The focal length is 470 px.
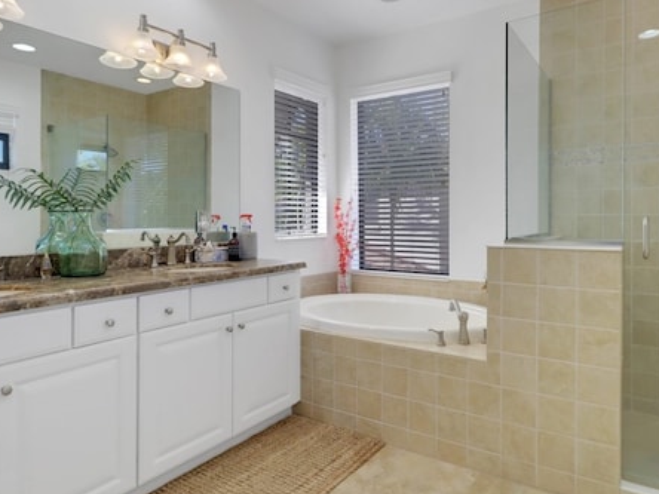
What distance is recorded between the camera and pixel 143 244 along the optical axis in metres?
2.57

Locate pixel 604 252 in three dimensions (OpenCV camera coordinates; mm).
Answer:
(1137, 25, 1855)

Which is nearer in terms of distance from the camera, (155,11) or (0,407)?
(0,407)

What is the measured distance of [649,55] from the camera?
2.25 m

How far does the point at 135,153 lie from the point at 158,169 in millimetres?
150

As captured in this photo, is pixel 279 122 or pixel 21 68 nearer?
pixel 21 68

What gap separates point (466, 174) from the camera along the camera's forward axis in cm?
327

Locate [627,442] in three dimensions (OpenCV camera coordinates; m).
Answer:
(1.26, 0.83, 1.90)

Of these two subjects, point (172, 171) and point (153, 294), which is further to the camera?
point (172, 171)

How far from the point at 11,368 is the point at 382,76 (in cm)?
304

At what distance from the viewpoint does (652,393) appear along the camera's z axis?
2.30 meters

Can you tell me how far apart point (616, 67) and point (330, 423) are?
2442 millimetres

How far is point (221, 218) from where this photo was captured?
9.70ft

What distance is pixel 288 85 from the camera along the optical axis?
3.38m

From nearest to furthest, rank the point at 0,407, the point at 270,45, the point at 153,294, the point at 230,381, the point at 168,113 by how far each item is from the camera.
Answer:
the point at 0,407 < the point at 153,294 < the point at 230,381 < the point at 168,113 < the point at 270,45

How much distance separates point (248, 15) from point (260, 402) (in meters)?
2.39

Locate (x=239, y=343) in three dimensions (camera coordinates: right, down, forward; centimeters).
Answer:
(-43, 47, 228)

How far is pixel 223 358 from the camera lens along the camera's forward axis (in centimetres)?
219

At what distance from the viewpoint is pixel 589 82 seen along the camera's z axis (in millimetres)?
2401

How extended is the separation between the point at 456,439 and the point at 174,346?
1.37 metres

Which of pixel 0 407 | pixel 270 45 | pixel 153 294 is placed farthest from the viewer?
pixel 270 45

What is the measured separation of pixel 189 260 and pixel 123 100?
0.91 metres

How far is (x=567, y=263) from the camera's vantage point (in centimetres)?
193
